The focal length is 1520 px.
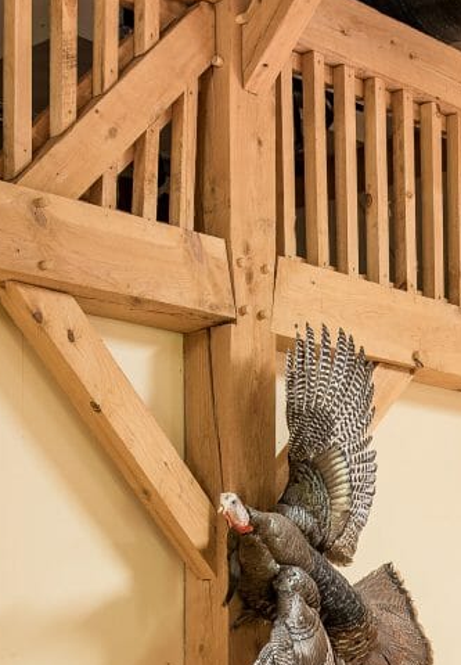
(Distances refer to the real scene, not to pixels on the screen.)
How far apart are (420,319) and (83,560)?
143 centimetres

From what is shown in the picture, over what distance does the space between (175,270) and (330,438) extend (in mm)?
607

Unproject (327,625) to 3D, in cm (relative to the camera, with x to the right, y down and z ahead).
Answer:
(26, 77, 400)

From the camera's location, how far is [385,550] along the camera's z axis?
460 centimetres

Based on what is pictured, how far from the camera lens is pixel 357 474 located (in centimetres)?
406

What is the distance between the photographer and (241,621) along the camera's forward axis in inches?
152

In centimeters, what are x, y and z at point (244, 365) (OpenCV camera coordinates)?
(4, 9, 404)

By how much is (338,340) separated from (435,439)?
0.91 metres

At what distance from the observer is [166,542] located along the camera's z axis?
13.0 ft

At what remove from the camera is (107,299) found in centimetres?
378

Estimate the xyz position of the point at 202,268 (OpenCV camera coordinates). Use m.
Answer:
(-0.07, -0.17, 3.96)

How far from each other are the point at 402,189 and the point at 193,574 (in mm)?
1478

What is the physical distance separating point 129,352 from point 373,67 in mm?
1288

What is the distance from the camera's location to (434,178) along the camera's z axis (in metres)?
4.85

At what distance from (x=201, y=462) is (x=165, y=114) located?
93 cm

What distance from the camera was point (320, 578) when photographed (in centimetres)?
392

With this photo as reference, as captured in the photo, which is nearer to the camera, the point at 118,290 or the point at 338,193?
the point at 118,290

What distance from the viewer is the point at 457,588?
4.84 m

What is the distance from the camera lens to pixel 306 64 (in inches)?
176

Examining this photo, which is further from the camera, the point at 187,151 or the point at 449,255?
the point at 449,255
